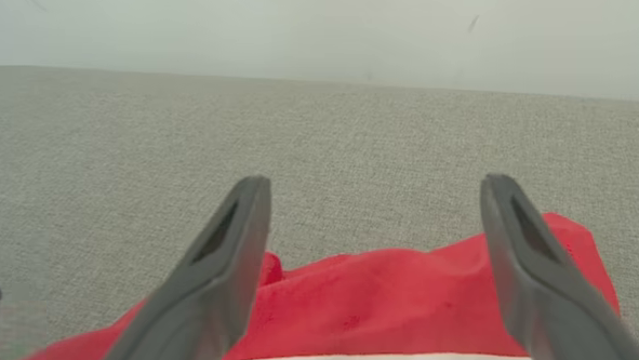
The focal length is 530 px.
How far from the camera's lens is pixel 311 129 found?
377 millimetres

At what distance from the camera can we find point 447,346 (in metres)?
0.173

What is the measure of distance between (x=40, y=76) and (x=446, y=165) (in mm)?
424

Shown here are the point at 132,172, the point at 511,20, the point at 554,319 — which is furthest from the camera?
the point at 511,20

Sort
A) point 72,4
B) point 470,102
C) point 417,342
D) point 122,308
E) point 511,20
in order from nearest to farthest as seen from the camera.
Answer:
point 417,342, point 122,308, point 470,102, point 511,20, point 72,4

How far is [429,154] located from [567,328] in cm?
26.7

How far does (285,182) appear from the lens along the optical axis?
32.7 centimetres

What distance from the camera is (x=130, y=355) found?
7.2cm

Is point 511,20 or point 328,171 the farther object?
point 511,20

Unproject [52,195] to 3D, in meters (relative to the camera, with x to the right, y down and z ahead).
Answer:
(-0.164, 0.008, 0.353)

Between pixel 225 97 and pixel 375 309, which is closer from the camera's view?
pixel 375 309

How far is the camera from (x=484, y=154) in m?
0.325

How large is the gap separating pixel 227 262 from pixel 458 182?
23.8cm

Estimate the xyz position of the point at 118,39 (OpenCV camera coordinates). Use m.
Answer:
(-0.251, -0.179, 0.692)

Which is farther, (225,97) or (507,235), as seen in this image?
(225,97)

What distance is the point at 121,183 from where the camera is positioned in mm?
353

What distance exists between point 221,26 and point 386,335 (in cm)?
52.1

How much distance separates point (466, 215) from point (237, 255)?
0.705ft

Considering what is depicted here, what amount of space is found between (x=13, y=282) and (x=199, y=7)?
1.332 ft

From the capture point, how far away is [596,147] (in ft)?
1.042

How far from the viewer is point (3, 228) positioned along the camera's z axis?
0.335 metres

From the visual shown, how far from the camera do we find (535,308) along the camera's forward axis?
7.6 cm

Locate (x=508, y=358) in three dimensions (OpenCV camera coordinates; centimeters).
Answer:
(6.3, 6.0, 17.5)
